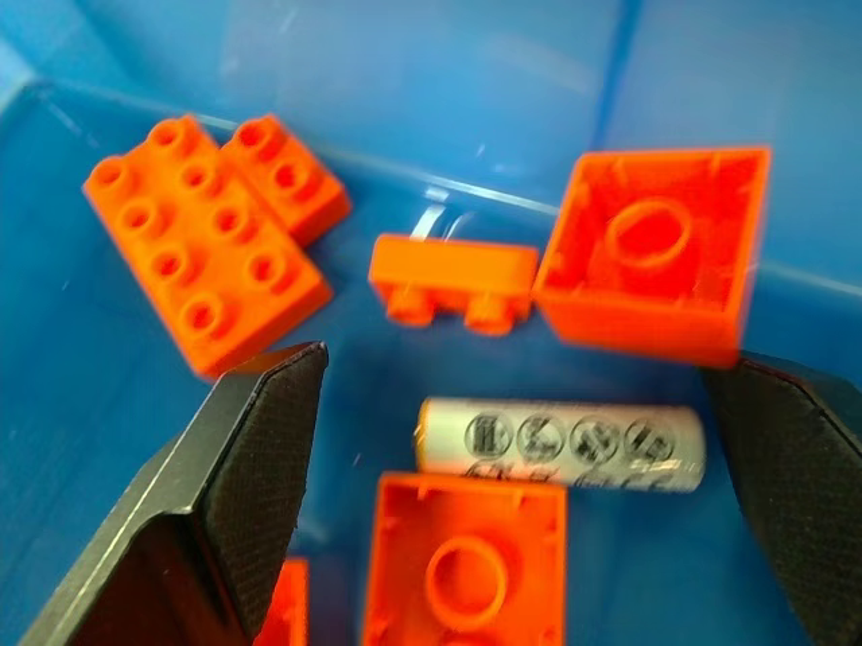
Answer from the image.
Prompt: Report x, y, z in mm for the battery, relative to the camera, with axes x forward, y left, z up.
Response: (92, -28, -21)

